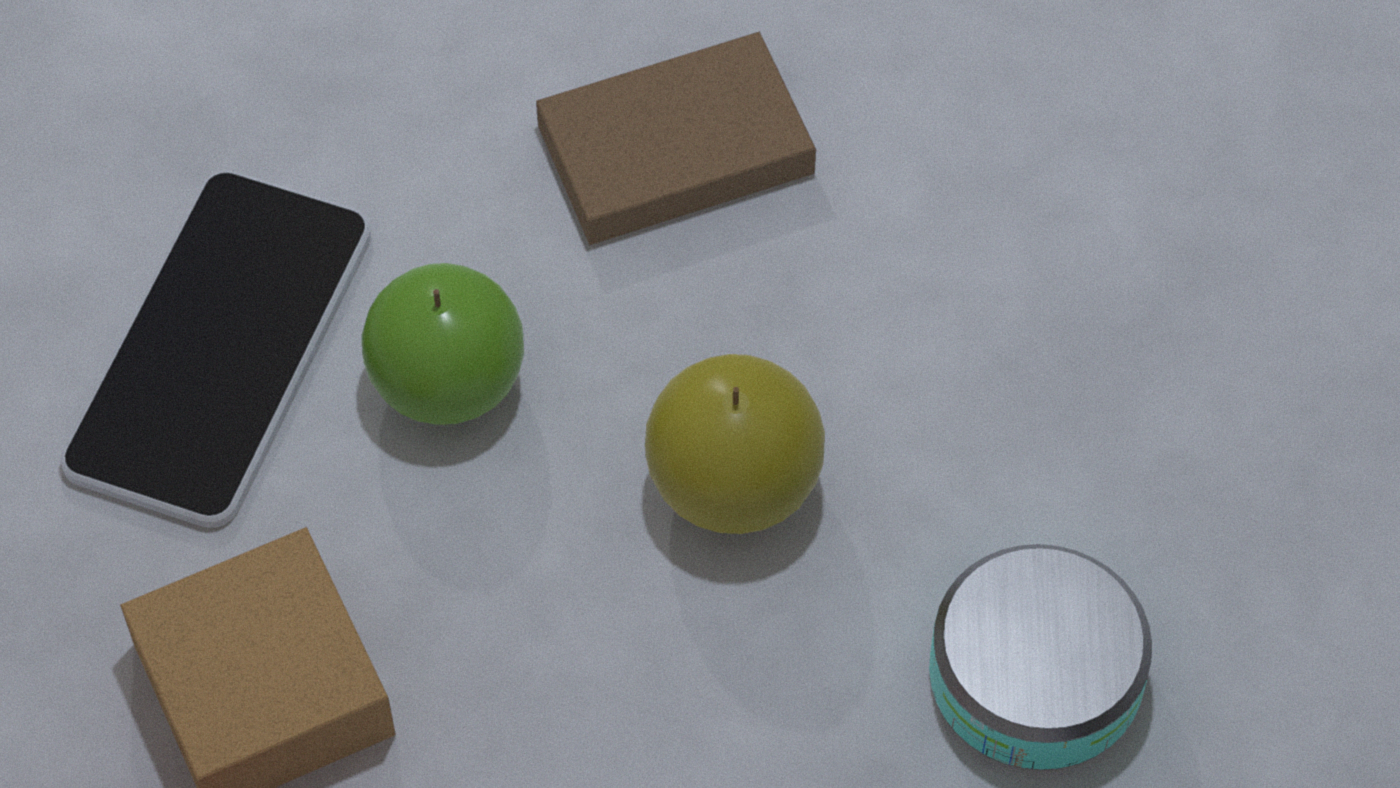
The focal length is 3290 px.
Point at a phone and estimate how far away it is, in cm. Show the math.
Location: (216, 349)
Opposite edges: (137, 308), (297, 386)
Apparent size = sqrt((297 - 137)**2 + (386 - 308)**2) = 178 px
Real size ~ 7.8 cm
Distance = focal length * real size / apparent size = 3290 * 7.8 / 178 = 144.2 cm
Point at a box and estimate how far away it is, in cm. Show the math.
Location: (259, 667)
Opposite edges: (215, 565), (305, 773)
Apparent size = sqrt((305 - 215)**2 + (773 - 565)**2) = 227 px
Real size ~ 8.9 cm
Distance = focal length * real size / apparent size = 3290 * 8.9 / 227 = 129.0 cm
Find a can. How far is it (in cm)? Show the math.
Location: (1040, 656)
Opposite edges: (1014, 765), (1065, 548)
Apparent size = sqrt((1065 - 1014)**2 + (765 - 548)**2) = 223 px
Real size ~ 8.8 cm
Distance = focal length * real size / apparent size = 3290 * 8.8 / 223 = 129.8 cm
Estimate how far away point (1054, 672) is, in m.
1.267
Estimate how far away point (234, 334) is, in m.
1.373
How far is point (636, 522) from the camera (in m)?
1.339
